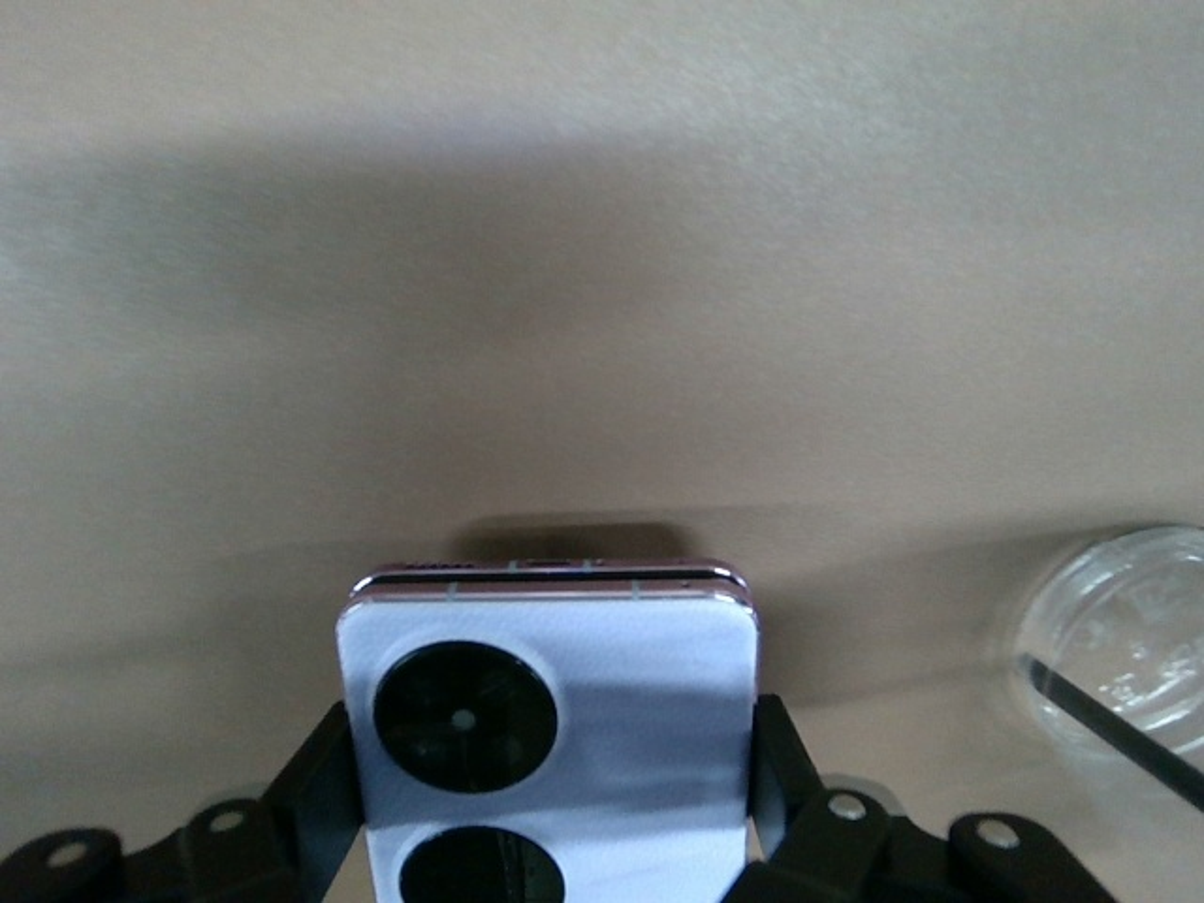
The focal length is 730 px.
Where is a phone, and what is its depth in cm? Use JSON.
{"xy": [546, 695], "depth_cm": 12.7}
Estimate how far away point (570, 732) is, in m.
0.131
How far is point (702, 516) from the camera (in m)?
0.155
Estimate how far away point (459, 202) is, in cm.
13.2
